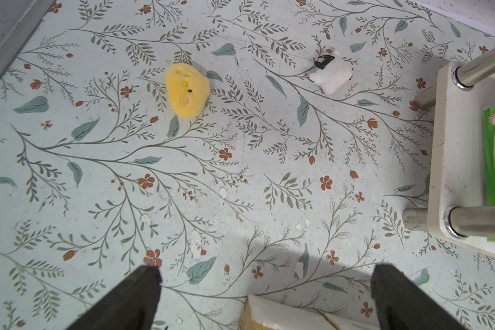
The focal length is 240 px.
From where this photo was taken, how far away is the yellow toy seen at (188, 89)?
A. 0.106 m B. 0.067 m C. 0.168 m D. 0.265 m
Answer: D
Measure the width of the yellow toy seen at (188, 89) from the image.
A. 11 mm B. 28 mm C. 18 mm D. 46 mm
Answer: D
